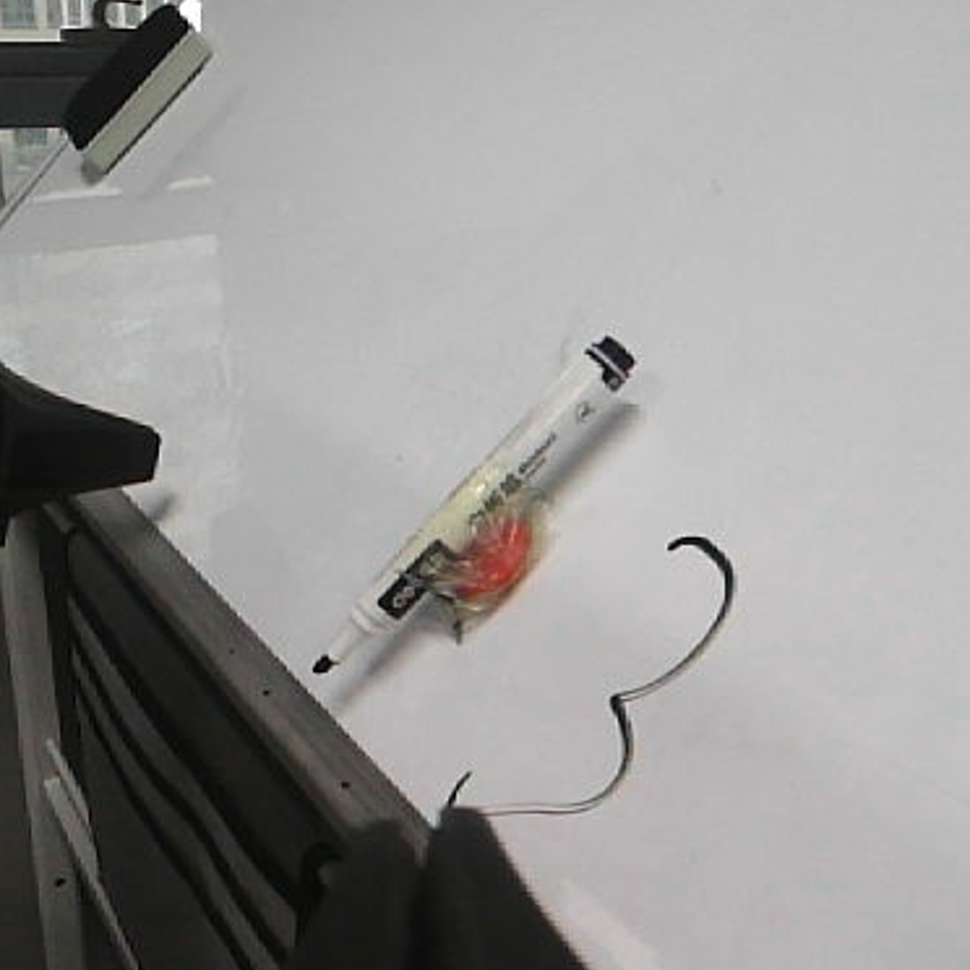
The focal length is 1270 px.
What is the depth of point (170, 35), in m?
0.823
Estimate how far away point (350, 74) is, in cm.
66.6
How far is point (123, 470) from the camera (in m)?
0.516
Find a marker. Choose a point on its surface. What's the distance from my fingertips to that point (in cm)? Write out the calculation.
Where the fingertips would meet: at (432, 911), depth ≈ 11.7 cm
Marker: at (590, 382), depth ≈ 38.0 cm
Forward = object depth − fingertip depth = 38.0 − 11.7 = 26.3 cm
Right of the fingertips ≈ 4.9 cm
Down from the fingertips ≈ -8.6 cm
Straight-line distance = √(forward² + right² + down²) = √(26.3² + 4.9² + (-8.6)²) = 28.1 cm
